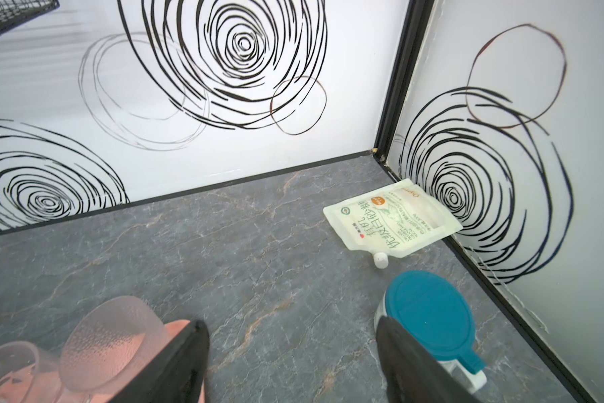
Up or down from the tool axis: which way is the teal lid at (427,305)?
It's down in the gripper's frame.

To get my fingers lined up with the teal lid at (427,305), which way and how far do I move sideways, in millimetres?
Estimate: 146 millimetres to the right.

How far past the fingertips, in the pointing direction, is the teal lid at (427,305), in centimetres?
I'd say 10.2 centimetres.

